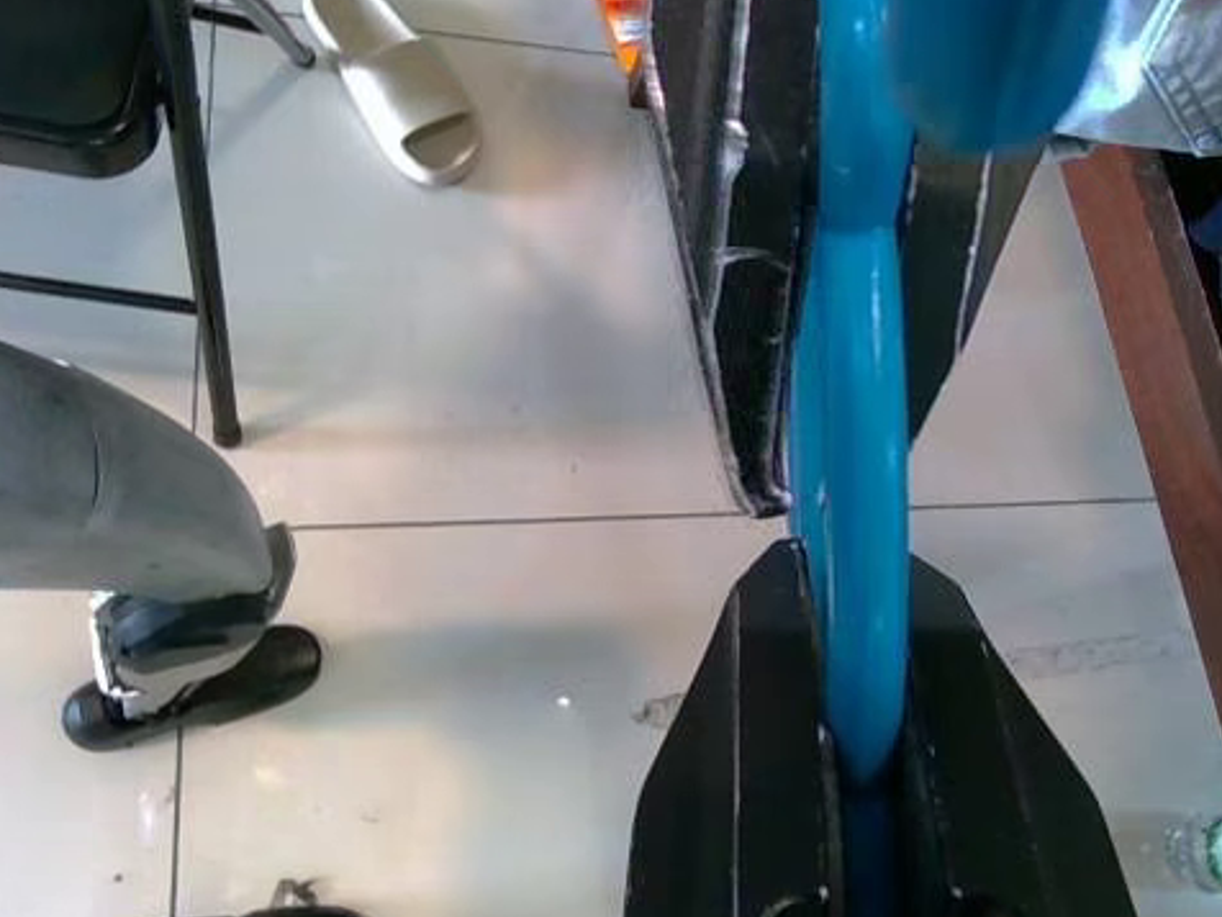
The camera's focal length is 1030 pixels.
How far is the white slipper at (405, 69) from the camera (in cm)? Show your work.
Physical size ~ 9.6 cm
Opposite edges: (352, 102), (435, 51)
Size in pixels = sqrt((435 - 352)**2 + (102 - 51)**2) = 97 px
Distance = focal length * physical size / size in pixels = 1030 * 9.6 / 97 = 101.9 cm
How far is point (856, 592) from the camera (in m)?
0.07
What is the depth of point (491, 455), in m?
0.96
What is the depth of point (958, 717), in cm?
7.3
